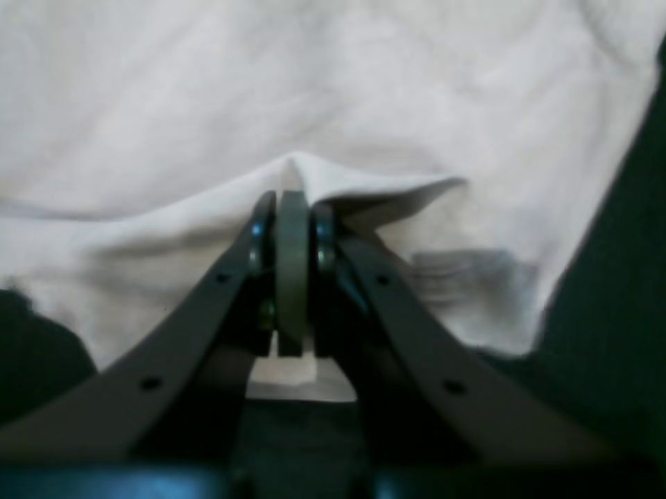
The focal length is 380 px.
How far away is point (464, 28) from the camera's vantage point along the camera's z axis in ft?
0.491

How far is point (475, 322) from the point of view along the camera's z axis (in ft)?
0.481

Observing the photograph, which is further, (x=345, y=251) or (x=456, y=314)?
(x=456, y=314)

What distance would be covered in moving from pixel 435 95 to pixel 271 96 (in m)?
0.069

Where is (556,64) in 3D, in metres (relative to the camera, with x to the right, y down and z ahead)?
(0.080, -0.067, 0.143)

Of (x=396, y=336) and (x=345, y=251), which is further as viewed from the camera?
(x=345, y=251)

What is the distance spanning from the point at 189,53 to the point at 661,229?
204 mm

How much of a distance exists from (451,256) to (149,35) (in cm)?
17.0

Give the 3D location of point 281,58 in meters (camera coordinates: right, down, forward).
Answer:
(-0.023, -0.083, 0.163)

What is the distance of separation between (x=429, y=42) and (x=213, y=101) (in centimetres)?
9.6

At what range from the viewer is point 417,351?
0.217 ft

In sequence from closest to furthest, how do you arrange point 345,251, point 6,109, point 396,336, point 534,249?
point 396,336
point 345,251
point 534,249
point 6,109

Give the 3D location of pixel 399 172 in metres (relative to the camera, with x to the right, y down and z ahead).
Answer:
(0.024, -0.028, 0.144)

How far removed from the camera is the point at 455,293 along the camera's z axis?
14.5 cm

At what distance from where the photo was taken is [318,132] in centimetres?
16.1

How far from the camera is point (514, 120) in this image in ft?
0.463

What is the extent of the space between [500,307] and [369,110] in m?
0.091

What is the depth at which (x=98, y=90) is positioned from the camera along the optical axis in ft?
0.595

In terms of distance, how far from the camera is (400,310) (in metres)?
0.077

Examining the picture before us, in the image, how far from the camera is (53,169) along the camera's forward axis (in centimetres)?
19.2

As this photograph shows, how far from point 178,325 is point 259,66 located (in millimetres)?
135

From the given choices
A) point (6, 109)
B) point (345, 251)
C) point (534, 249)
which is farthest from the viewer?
point (6, 109)
